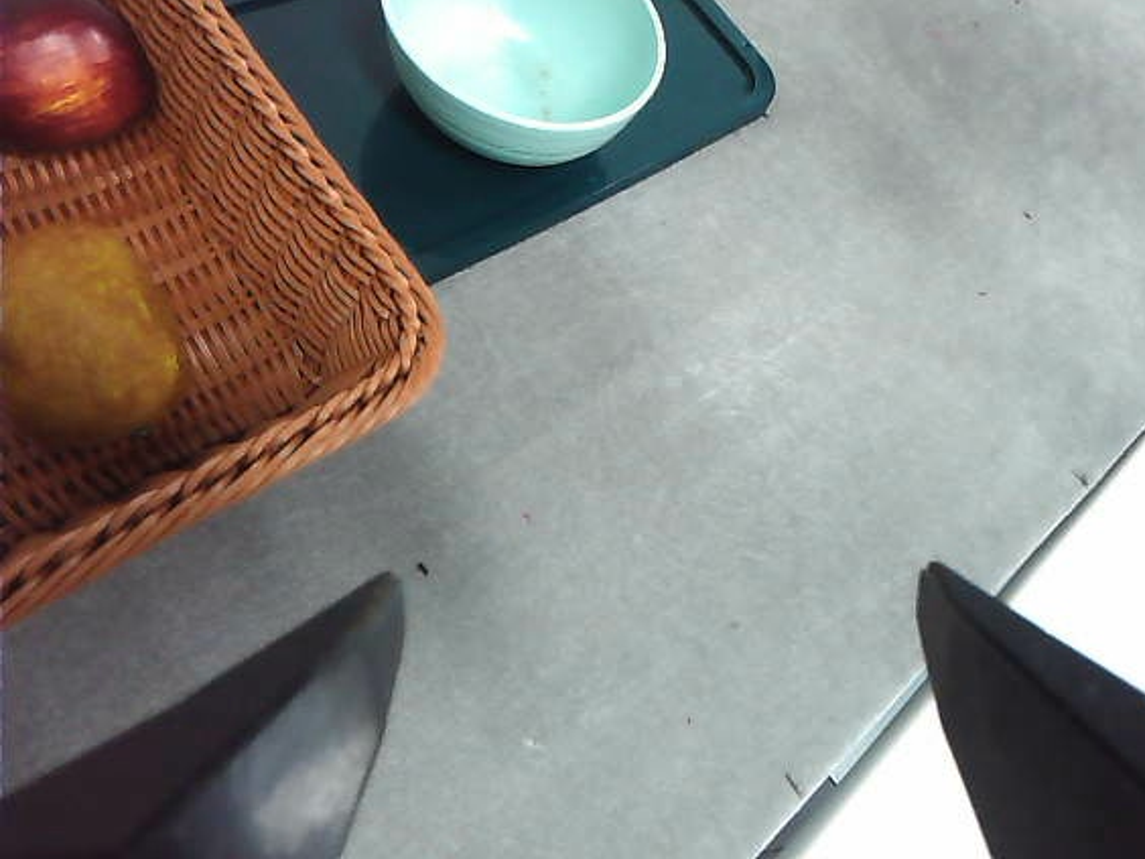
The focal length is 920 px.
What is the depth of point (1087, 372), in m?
0.494
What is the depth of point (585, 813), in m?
0.319
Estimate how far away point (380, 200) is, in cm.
39.4
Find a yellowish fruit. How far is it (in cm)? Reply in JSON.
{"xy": [80, 336], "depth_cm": 27.6}
